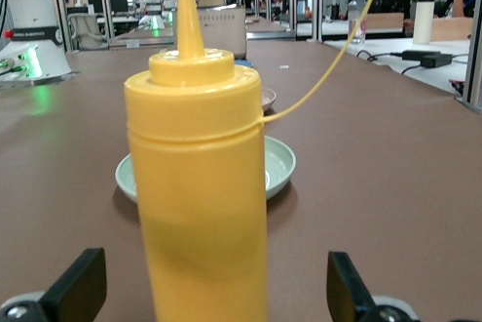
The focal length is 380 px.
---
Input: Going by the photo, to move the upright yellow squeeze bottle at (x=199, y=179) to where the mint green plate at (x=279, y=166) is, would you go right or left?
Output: right
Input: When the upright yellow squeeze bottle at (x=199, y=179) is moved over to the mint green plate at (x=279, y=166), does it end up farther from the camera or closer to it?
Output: farther
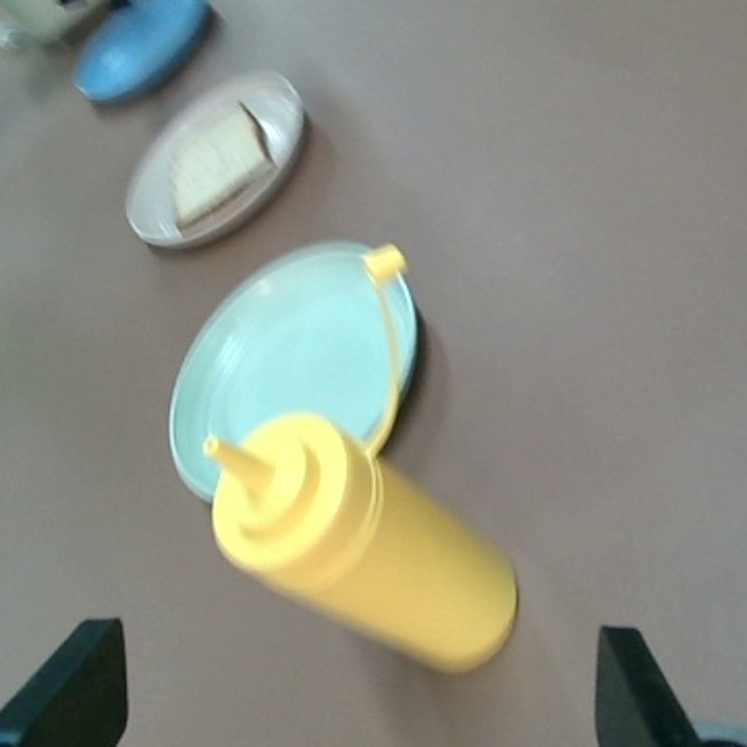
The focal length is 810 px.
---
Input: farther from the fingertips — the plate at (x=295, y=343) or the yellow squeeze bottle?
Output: plate
